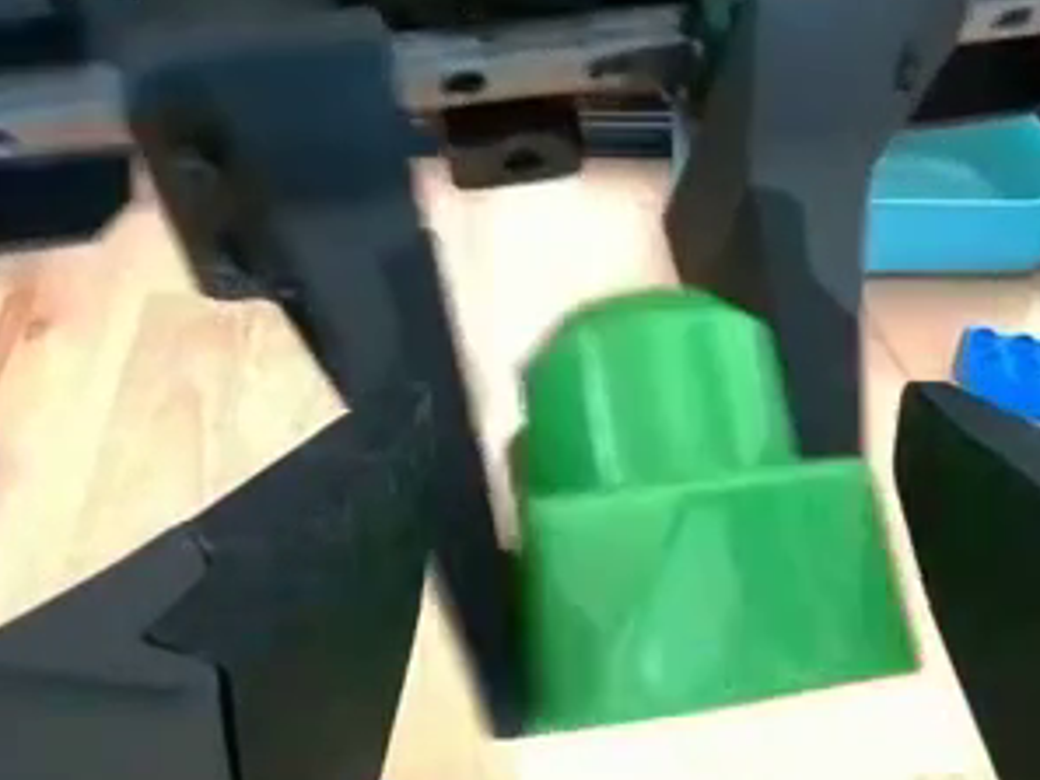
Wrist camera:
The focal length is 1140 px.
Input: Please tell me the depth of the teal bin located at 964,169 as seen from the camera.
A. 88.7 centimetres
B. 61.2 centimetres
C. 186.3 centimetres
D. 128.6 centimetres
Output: B.
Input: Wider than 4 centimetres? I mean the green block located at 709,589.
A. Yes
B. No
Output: B.
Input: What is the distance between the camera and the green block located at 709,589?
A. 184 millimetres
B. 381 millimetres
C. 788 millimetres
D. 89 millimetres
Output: D.
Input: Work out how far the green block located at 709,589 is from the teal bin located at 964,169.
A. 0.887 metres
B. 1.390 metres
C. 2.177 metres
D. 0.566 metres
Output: D.
